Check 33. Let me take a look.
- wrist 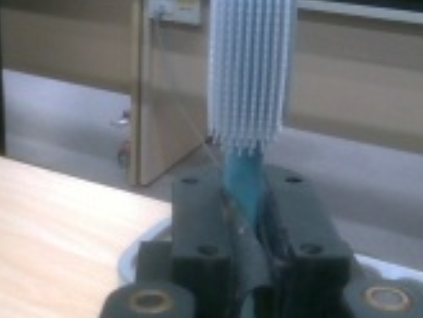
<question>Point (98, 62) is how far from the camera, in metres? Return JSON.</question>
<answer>{"value_m": 1.82}</answer>
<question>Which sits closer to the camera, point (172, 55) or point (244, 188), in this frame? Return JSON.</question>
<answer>{"value": "point (244, 188)"}</answer>
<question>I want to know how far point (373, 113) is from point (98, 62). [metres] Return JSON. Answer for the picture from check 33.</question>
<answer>{"value_m": 0.87}</answer>
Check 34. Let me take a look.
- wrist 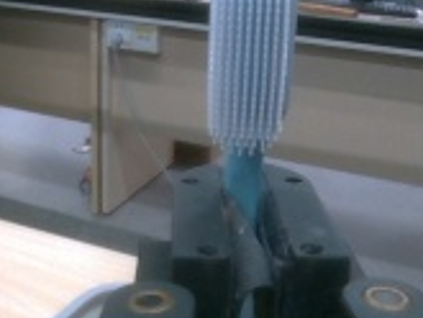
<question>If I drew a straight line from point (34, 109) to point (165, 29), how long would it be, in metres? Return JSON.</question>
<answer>{"value_m": 0.56}</answer>
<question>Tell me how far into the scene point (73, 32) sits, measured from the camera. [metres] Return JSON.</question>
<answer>{"value_m": 1.70}</answer>
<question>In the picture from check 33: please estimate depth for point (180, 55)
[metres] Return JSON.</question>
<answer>{"value_m": 1.70}</answer>
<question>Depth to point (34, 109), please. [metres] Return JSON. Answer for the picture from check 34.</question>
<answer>{"value_m": 1.85}</answer>
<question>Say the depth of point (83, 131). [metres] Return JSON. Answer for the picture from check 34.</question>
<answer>{"value_m": 2.64}</answer>
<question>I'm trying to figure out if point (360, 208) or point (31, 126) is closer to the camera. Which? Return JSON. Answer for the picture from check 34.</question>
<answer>{"value": "point (360, 208)"}</answer>
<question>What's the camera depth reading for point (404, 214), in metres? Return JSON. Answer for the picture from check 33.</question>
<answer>{"value_m": 1.90}</answer>
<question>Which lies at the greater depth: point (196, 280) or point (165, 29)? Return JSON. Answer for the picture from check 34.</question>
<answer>{"value": "point (165, 29)"}</answer>
